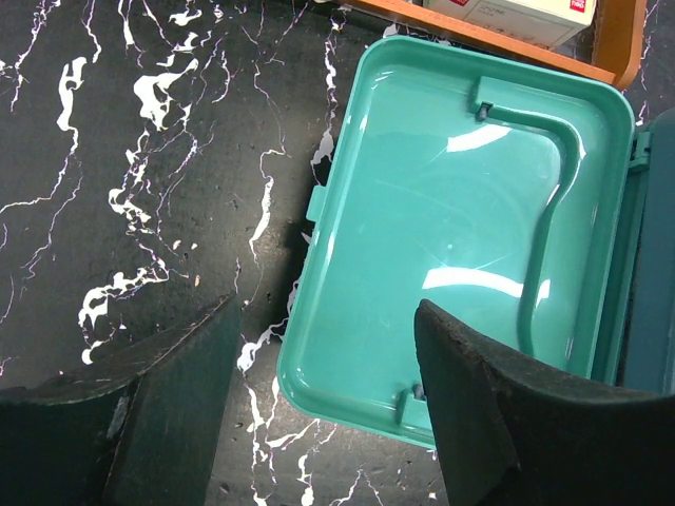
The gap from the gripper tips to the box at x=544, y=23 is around 29.5 cm.
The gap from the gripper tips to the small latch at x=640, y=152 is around 19.5 cm.
